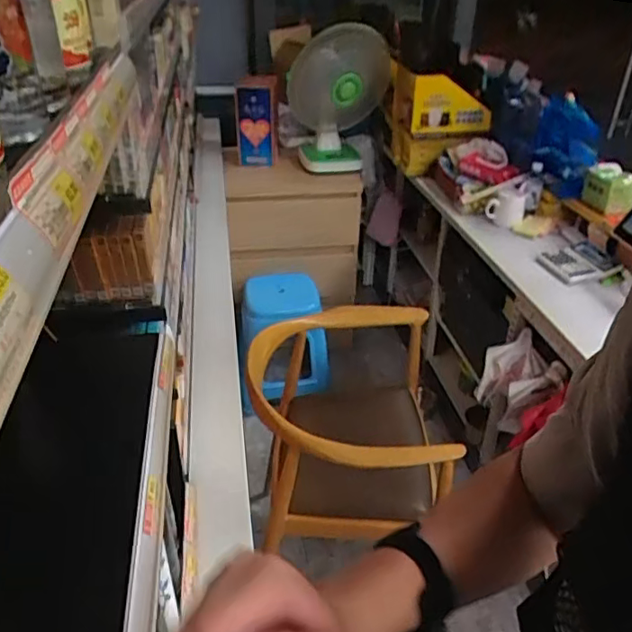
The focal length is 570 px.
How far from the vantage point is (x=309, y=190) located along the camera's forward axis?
1786 millimetres

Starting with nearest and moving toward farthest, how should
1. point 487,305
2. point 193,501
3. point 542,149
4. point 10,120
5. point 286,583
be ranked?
1. point 286,583
2. point 10,120
3. point 193,501
4. point 542,149
5. point 487,305

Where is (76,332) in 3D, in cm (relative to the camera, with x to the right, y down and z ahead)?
(-30.5, 2.1, 73.2)

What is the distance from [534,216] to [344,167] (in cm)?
62.3

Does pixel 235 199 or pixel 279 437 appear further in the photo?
pixel 235 199

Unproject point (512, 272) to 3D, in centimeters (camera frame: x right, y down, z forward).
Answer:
(49.0, -10.9, 142.6)

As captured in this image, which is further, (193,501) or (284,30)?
(284,30)

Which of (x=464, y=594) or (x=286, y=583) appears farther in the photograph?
(x=464, y=594)

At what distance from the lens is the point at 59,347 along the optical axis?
28.79 inches

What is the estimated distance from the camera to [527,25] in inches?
93.81

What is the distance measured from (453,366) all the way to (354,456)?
1.00 m

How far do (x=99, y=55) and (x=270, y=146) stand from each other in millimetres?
1277

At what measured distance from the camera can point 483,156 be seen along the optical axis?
162.6cm

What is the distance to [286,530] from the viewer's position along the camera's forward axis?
1.32 meters

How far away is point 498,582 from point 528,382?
98.8 cm

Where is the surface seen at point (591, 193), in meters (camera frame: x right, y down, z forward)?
(0.713, -0.319, 1.485)

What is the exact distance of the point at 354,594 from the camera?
36.6cm

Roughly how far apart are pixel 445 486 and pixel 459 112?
1.06m

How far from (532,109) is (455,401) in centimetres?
99.8

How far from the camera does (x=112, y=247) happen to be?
69.6 cm

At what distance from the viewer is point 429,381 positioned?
203.1cm

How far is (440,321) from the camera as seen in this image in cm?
196.9

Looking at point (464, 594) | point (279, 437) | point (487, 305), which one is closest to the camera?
point (464, 594)
